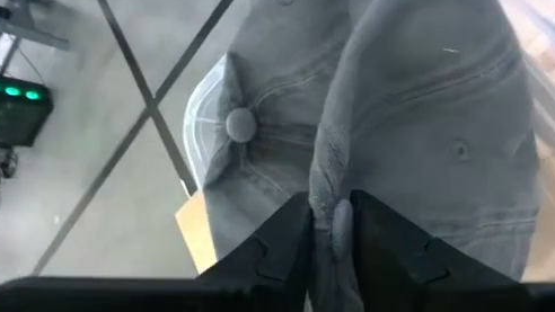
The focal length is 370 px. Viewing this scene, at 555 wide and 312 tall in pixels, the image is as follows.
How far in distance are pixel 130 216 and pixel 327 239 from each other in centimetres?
196.9

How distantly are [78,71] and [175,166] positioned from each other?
1.224 m

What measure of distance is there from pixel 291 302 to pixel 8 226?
10.998 feet

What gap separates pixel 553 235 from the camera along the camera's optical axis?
0.771 ft

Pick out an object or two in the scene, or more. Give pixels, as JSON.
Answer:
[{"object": "grey cap", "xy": [404, 112]}, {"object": "light grey hat", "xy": [426, 112]}]

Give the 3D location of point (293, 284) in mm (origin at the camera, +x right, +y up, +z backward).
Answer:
(3, -23, -67)

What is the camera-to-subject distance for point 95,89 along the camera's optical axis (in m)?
2.259

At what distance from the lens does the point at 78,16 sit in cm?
252.3

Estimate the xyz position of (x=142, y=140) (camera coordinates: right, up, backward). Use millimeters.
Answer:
(-691, 82, -1907)

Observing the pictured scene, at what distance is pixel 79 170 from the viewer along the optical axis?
224.5cm

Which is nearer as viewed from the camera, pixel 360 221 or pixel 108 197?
pixel 360 221

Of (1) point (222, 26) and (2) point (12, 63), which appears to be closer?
(1) point (222, 26)

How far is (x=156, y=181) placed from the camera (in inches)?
70.93

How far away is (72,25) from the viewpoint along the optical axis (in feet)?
8.371

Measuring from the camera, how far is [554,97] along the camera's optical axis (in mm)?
241

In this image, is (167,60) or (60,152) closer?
(167,60)

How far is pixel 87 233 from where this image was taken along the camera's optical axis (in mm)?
2106

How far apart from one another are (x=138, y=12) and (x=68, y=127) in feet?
2.942
